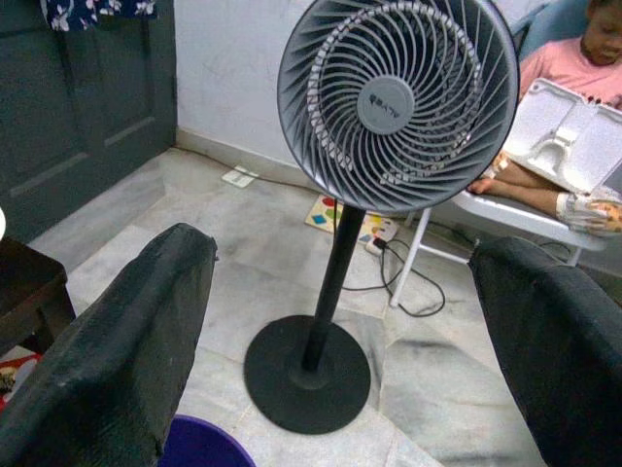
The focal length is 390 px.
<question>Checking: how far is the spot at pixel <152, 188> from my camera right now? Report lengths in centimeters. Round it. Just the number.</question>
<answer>128</answer>
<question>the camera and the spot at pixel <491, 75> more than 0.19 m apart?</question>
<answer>Yes.</answer>
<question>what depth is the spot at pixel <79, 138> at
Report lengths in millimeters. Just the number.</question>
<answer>1070</answer>
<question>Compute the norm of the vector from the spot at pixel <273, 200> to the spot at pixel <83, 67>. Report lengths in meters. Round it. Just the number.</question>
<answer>0.65</answer>
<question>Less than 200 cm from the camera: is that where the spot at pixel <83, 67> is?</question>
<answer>Yes.</answer>
